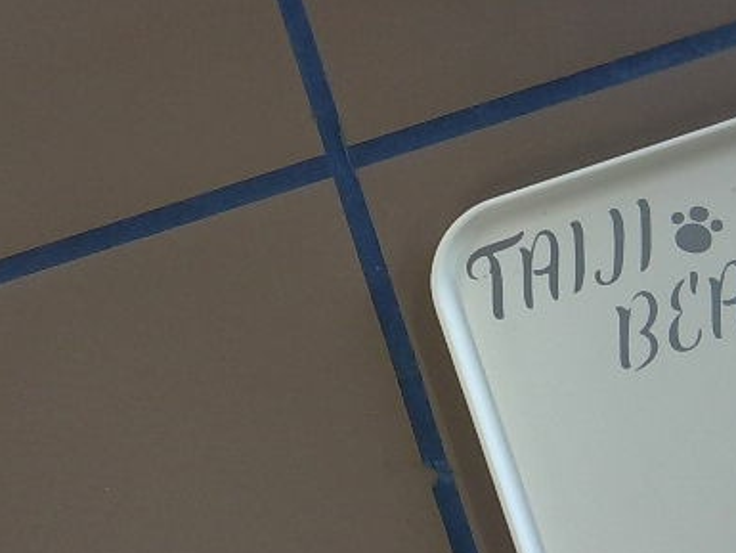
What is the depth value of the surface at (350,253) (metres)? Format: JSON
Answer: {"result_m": 0.369}
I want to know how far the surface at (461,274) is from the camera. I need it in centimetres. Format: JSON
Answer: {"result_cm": 36.5}
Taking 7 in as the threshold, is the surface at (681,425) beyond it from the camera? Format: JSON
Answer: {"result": true}
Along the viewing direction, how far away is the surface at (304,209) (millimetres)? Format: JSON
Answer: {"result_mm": 369}
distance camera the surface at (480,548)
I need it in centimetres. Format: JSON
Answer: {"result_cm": 37.2}
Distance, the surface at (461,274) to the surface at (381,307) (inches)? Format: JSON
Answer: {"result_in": 1.4}
